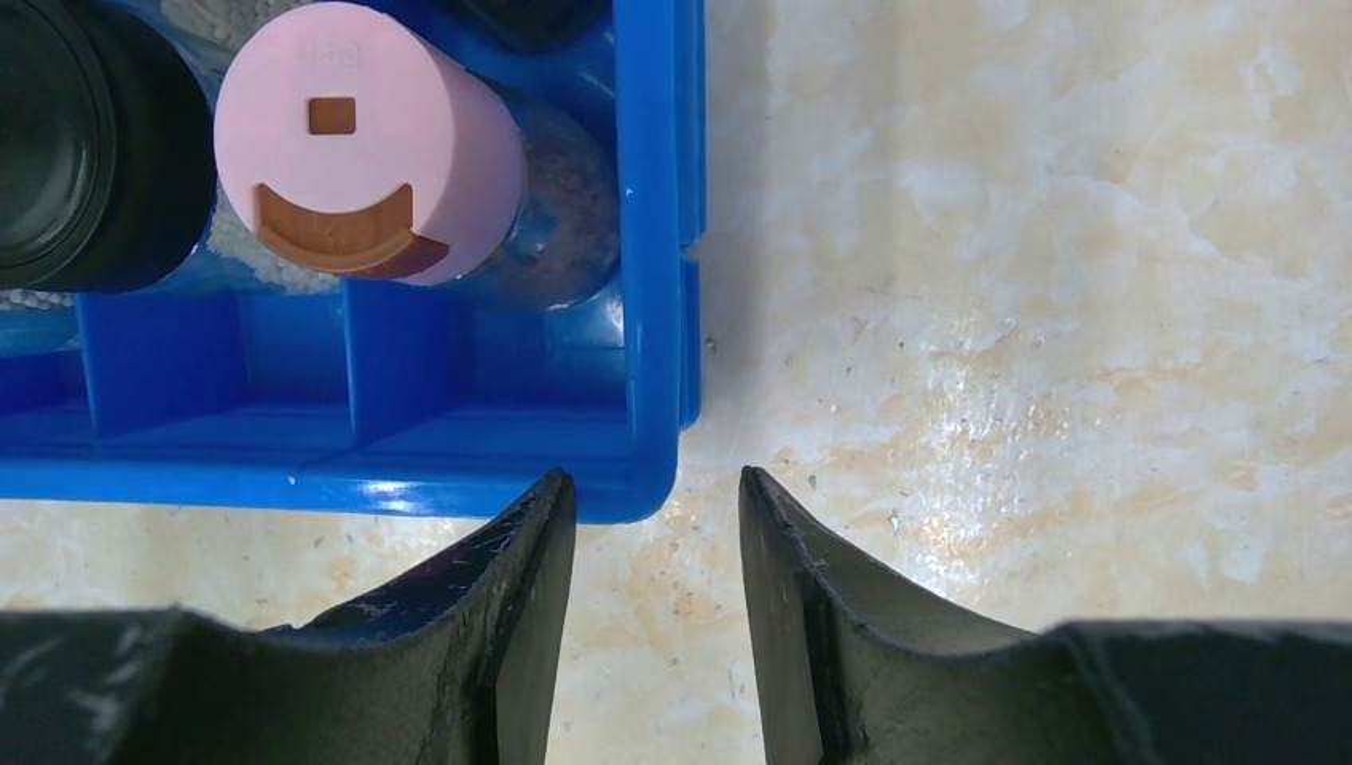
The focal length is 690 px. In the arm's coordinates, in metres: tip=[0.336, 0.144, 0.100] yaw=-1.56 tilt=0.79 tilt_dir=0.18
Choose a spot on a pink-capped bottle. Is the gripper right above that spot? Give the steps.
Pink-capped bottle: at (410, 176)
Where the gripper would land: (659, 481)
Error right in the image: about -0.038 m
Error up in the image: about 0.059 m
Image right, in the arm's axes = (cos(yaw), sin(yaw)) = (cos(-1.56), sin(-1.56)) = (0.011, -1.000)
Image up, in the arm's axes = (-sin(yaw), cos(yaw)) = (1.000, 0.011)
Move = error right * image right + error up * image up = -0.038 * (0.011, -1.000) + 0.059 * (1.000, 0.011) = (0.059, 0.039) m
New position = tip + move = (0.336, 0.144) + (0.059, 0.039) = (0.395, 0.183) m
Distance to move = sqrt(0.059^2 + 0.039^2) = 0.071 m
Lined up (within 0.02 m)? 0.071 >= 0.02, so no
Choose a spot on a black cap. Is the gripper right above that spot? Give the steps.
Black cap: at (106, 112)
Where the gripper would land: (659, 481)
Error right in the image: about -0.098 m
Error up in the image: about 0.072 m
Image right, in the arm's axes = (cos(yaw), sin(yaw)) = (cos(-1.56), sin(-1.56)) = (0.011, -1.000)
Image up, in the arm's axes = (-sin(yaw), cos(yaw)) = (1.000, 0.011)
Move = error right * image right + error up * image up = -0.098 * (0.011, -1.000) + 0.072 * (1.000, 0.011) = (0.071, 0.099) m
New position = tip + move = (0.336, 0.144) + (0.071, 0.099) = (0.407, 0.243) m
Distance to move = sqrt(0.071^2 + 0.099^2) = 0.122 m
Lined up (within 0.02 m)? 0.122 >= 0.02, so no
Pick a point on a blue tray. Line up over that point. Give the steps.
Blue tray: at (378, 399)
Where the gripper would land: (659, 481)
Error right in the image: about -0.087 m
Error up in the image: about 0.012 m
Image right, in the arm's axes = (cos(yaw), sin(yaw)) = (cos(-1.56), sin(-1.56)) = (0.011, -1.000)
Image up, in the arm's axes = (-sin(yaw), cos(yaw)) = (1.000, 0.011)
Move = error right * image right + error up * image up = -0.087 * (0.011, -1.000) + 0.012 * (1.000, 0.011) = (0.011, 0.087) m
New position = tip + move = (0.336, 0.144) + (0.011, 0.087) = (0.347, 0.231) m
Distance to move = sqrt(0.011^2 + 0.087^2) = 0.088 m
Lined up already (within 0.02 m)? 0.088 >= 0.02, so no
